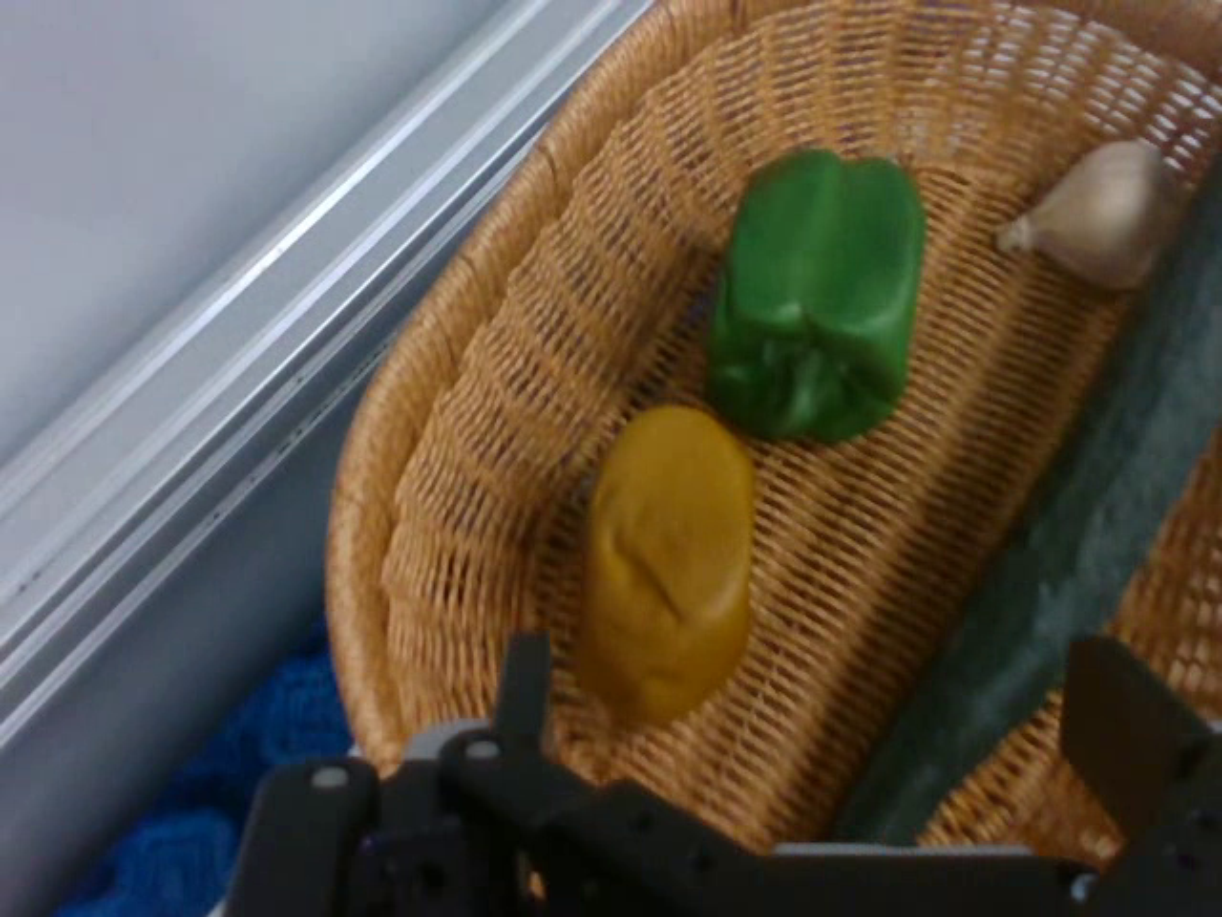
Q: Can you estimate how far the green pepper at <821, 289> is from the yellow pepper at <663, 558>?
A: 9.4 centimeters
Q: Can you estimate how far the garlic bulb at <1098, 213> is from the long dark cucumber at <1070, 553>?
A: 13.3 centimeters
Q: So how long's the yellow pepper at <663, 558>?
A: 9.1 centimeters
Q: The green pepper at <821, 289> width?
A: 5.8 centimeters
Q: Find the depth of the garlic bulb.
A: 38.3 centimeters
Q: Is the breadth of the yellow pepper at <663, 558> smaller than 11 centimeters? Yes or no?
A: yes
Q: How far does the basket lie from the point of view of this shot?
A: 36.9 centimeters
